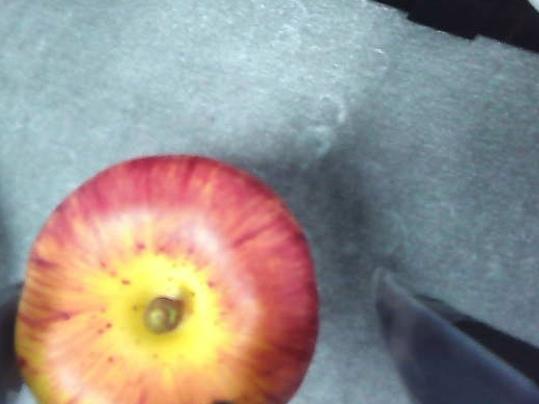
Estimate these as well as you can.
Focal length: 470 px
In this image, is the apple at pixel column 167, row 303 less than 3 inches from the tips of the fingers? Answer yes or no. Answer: yes
